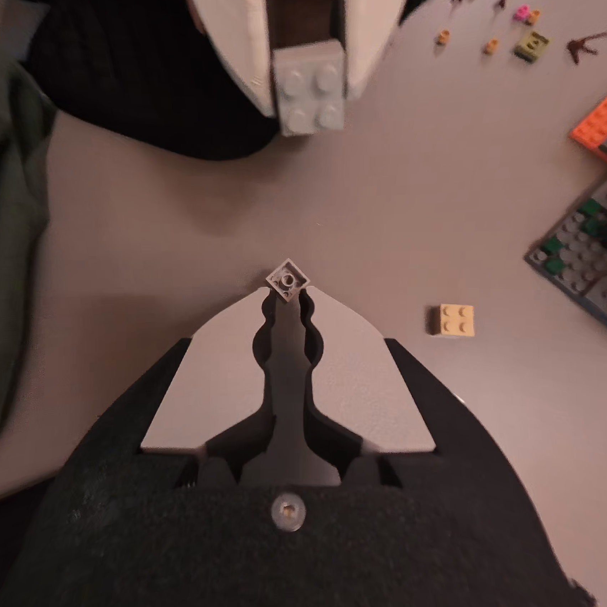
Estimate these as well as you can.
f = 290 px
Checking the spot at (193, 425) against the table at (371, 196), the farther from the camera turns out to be the table at (371, 196).
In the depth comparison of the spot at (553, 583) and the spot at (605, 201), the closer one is the spot at (553, 583).
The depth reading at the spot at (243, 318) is 0.103 m.
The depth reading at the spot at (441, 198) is 0.180 m.
